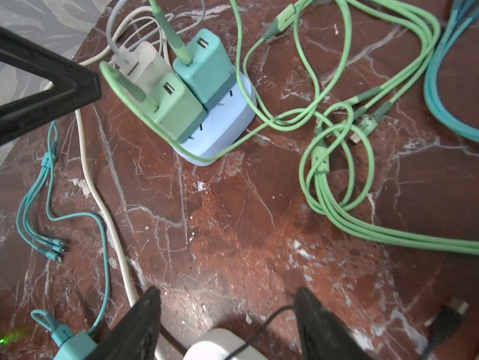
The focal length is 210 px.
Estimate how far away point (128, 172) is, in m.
0.27
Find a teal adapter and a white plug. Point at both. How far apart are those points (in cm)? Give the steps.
Teal adapter: pixel (209, 76), depth ≈ 17.3 cm
White plug: pixel (229, 118), depth ≈ 19.4 cm
Gap across the image ≈ 3.2 cm
Depth gap = 19.4 - 17.3 = 2.1 cm
Total distance = √(gap across the image² + depth gap²) = √(3.2² + 2.1²) = 3.8 cm
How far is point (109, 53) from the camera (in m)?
0.34
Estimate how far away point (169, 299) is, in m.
0.21
